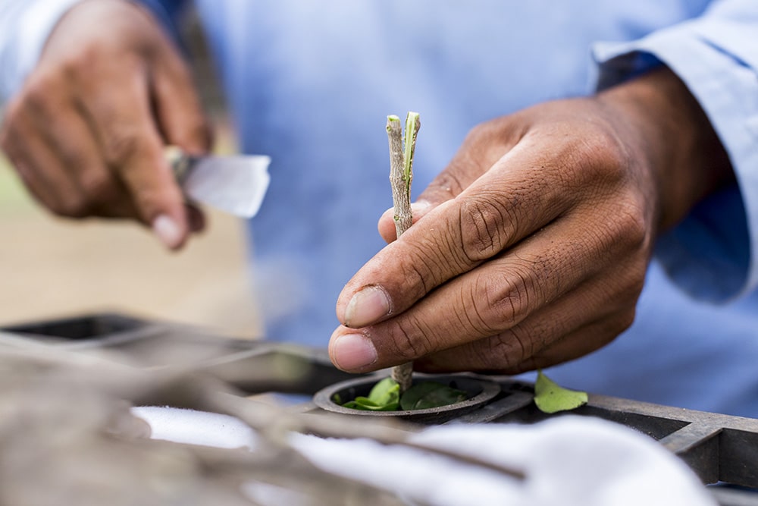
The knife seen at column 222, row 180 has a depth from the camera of 19.9 in.
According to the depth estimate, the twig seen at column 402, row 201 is 13.8 in from the camera.
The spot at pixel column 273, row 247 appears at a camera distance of 26.9 in.
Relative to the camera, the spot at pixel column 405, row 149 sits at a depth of 13.6 in.
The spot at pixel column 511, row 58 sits 23.4 in from the camera.
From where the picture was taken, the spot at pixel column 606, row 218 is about 14.4 in away.
